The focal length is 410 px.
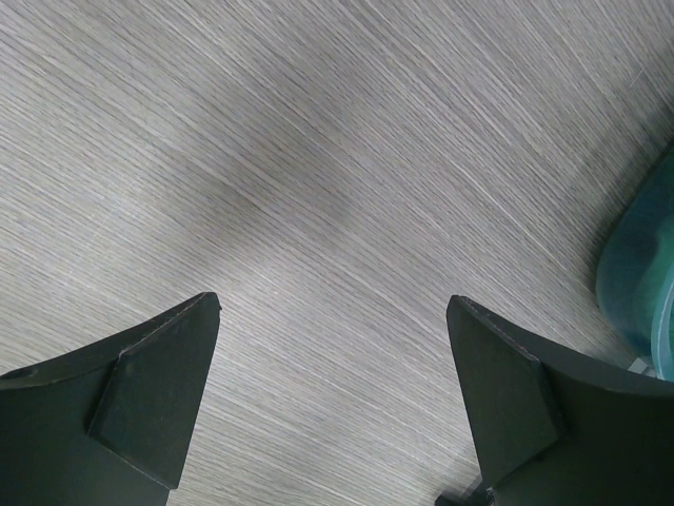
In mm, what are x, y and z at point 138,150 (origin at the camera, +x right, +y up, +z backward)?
(-97, 50, -199)

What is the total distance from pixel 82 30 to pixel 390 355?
23.9 cm

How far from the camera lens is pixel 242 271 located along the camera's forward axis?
0.229 metres

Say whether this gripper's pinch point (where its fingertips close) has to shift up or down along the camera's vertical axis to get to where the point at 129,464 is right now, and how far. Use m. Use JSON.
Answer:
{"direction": "down", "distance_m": 0.027}

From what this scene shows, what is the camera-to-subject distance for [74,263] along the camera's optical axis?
20.5 cm

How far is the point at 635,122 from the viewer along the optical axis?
0.890 ft

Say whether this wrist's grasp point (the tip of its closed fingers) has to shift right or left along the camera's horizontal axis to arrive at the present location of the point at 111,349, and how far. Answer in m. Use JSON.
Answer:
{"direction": "left", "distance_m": 0.047}

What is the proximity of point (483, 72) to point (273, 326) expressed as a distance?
19.1 centimetres

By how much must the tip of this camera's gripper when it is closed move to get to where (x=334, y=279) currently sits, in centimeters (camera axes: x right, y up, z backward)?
(0.0, 0.2, -9.6)

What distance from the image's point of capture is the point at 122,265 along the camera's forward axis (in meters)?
0.212

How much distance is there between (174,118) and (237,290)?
0.095 meters

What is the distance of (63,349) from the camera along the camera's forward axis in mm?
215

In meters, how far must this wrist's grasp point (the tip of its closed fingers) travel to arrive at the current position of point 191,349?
0.050

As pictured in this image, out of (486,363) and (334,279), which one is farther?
(334,279)

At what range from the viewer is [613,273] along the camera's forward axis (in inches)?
10.39

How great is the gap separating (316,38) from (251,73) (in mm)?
38

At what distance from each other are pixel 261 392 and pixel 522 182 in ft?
0.688

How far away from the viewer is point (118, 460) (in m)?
0.083

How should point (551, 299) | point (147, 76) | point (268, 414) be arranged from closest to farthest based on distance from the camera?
point (147, 76) → point (268, 414) → point (551, 299)

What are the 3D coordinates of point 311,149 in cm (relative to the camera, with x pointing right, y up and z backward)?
(-1.5, 5.5, -22.1)

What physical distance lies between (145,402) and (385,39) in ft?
0.667

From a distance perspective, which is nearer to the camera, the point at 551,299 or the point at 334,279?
the point at 334,279

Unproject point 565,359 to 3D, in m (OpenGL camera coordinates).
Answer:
(0.048, -0.023, -0.087)

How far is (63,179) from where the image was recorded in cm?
19.4

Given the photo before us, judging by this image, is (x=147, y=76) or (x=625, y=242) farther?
(x=625, y=242)

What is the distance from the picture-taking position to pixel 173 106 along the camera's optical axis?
19.9 centimetres

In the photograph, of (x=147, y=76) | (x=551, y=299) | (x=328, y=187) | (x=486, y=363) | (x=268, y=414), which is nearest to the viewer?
(x=486, y=363)
